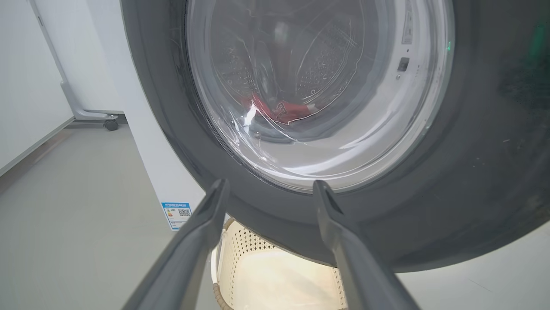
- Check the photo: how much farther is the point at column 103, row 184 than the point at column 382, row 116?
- approx. 297 mm
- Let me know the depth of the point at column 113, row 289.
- approx. 436 mm
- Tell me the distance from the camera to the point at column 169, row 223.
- approx. 526 mm
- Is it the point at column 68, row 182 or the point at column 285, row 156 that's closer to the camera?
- the point at column 285, row 156
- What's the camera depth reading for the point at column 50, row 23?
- approx. 682 mm
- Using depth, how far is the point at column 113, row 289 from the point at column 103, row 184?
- approx. 385 mm
